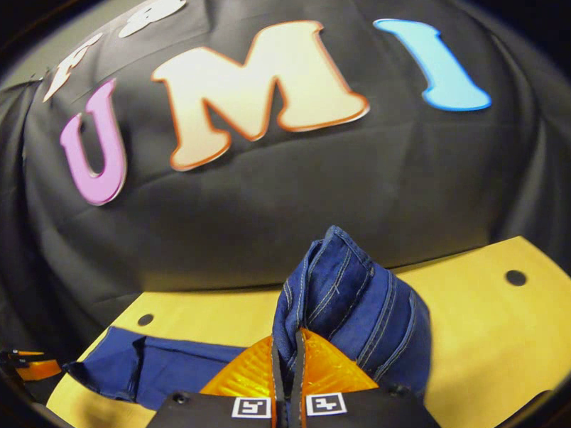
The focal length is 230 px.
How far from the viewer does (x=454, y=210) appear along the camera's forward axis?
35.9 cm

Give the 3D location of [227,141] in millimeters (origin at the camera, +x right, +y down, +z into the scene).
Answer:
(-101, -146, 373)

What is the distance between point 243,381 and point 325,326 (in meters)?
0.08

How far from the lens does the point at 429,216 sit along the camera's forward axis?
0.37 meters

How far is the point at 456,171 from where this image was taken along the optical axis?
33.0cm

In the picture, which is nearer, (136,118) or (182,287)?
(136,118)

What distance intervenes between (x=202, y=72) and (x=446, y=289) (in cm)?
64.5

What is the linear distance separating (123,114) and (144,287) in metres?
0.53

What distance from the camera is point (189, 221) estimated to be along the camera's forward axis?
442 mm

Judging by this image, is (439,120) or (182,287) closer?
(439,120)

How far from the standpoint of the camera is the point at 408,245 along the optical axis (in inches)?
15.81

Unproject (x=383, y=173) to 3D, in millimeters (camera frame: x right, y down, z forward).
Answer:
(164, -81, 356)

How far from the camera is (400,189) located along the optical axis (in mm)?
360

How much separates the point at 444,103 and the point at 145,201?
0.64 m

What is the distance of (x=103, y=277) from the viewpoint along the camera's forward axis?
21.75 inches

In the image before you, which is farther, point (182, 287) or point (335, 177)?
point (182, 287)

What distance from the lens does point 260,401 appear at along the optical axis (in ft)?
0.18

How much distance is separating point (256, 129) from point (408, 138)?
0.26 metres

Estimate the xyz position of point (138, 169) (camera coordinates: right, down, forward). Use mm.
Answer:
(-312, -116, 404)

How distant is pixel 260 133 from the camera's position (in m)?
0.36

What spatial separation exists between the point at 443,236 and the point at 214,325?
1.678ft
